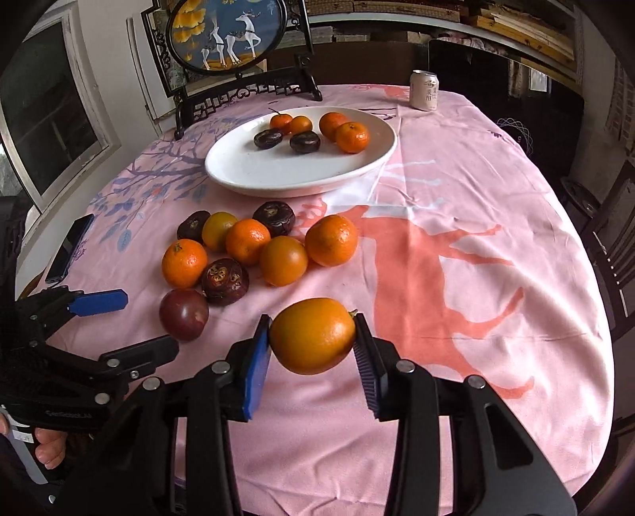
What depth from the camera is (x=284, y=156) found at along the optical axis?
30.9cm

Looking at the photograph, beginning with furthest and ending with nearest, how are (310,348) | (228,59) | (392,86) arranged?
(392,86) → (228,59) → (310,348)

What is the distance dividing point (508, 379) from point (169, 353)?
219 millimetres

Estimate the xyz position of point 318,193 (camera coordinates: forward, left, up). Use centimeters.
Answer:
(23.5, -0.4, 6.5)

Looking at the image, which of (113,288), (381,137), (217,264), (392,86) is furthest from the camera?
(392,86)

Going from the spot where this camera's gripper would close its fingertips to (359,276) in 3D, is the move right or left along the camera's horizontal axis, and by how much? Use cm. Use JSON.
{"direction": "right", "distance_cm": 3.4}

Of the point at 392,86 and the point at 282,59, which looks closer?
the point at 392,86

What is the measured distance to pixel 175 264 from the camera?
0.581 feet

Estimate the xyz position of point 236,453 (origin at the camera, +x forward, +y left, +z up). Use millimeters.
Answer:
(104, 45, -114)

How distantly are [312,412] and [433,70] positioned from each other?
1.282 m

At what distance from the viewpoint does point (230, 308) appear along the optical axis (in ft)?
0.592

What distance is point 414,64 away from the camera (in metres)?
0.811

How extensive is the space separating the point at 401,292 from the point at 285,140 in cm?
28.9

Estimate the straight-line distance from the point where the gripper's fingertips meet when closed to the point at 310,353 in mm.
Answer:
32

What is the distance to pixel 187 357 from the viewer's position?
15.5 centimetres

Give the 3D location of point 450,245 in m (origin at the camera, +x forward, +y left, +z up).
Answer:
(0.189, -0.118, 0.012)

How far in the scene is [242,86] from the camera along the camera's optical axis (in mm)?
499

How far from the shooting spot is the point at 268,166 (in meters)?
0.299

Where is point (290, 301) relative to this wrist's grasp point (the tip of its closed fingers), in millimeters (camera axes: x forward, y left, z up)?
(50, 19, 5)

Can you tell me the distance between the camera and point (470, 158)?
273mm

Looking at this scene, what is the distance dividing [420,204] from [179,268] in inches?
9.10

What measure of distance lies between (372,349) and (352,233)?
0.106 metres

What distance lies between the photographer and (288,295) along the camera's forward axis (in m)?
0.183

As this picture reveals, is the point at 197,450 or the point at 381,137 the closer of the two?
the point at 197,450

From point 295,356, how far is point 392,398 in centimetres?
4.6

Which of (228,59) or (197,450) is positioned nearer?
(197,450)

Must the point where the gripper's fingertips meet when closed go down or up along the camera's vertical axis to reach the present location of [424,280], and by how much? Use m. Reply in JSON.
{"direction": "up", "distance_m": 0.020}
